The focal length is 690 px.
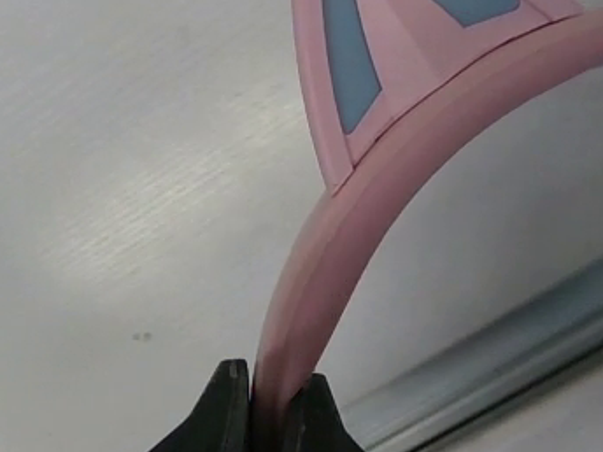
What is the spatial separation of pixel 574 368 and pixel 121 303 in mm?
217

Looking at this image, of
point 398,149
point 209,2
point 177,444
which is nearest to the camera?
point 177,444

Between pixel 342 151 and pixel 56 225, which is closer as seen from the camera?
pixel 342 151

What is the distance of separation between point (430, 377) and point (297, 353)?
0.701 feet

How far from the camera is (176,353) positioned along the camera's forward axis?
0.334 m

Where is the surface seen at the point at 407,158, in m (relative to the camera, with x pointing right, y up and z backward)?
(0.018, 0.011, -0.121)

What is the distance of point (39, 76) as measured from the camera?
0.321 meters

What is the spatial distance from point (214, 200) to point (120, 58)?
0.075 metres

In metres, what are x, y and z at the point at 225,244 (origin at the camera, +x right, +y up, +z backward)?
(-0.036, -0.009, -0.323)

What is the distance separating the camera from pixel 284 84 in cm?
31.0

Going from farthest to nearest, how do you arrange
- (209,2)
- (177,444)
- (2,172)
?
(2,172) > (209,2) > (177,444)

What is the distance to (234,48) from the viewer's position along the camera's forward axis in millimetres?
310

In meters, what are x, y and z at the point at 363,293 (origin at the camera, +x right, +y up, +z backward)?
(0.029, -0.032, -0.320)

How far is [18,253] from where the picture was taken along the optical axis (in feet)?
1.099

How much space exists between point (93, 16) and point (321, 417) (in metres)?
0.259

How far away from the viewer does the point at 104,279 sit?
0.332m

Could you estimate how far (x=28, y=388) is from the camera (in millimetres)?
345

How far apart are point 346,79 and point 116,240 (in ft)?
0.752

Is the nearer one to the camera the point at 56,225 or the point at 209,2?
the point at 209,2

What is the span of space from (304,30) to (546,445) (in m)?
0.265

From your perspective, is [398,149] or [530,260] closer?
[398,149]

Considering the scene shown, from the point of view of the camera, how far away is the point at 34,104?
12.73 inches

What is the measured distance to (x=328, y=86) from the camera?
123 millimetres
